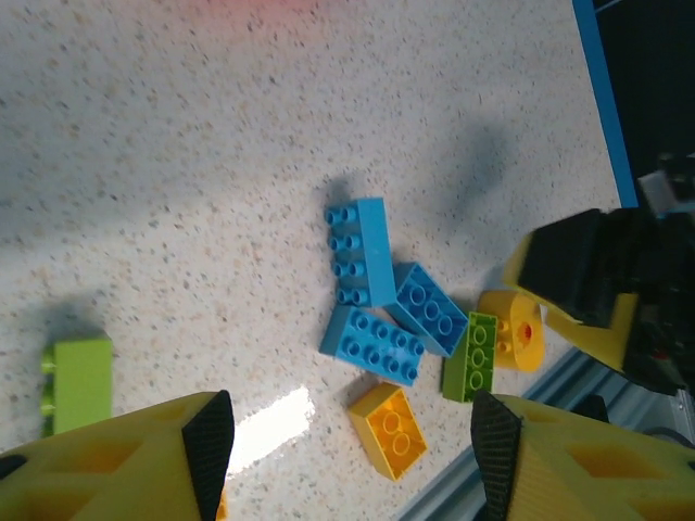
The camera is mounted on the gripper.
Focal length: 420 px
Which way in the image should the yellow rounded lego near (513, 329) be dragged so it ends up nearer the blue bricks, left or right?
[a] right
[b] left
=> b
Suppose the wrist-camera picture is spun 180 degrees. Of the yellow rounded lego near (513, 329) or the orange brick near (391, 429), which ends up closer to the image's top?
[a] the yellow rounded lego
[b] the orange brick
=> b
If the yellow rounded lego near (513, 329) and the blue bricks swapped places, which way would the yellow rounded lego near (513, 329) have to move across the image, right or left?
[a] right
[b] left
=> b
